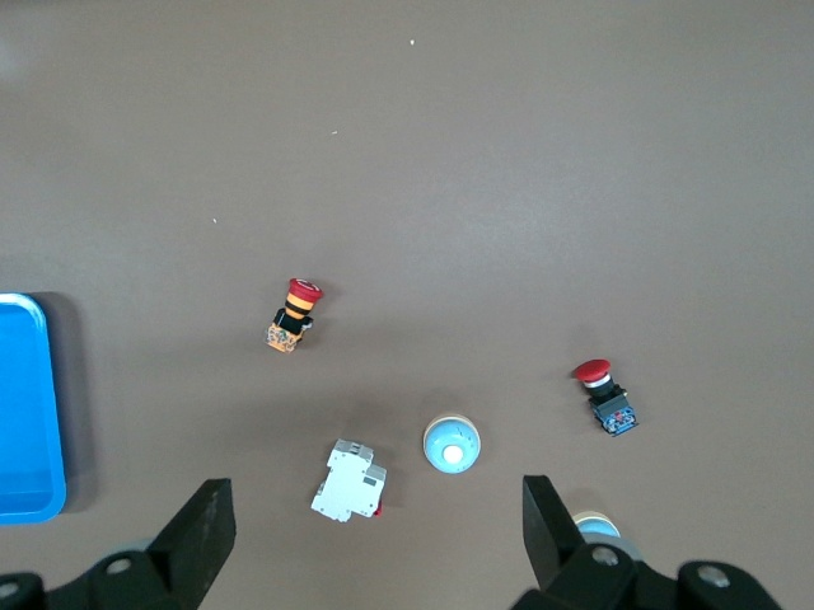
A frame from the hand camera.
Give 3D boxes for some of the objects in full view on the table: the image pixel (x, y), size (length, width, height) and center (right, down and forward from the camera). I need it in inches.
blue round toy: [452, 442]; [2.3, 2.2, 1.4]; [1.9, 6.0, 21.4] in

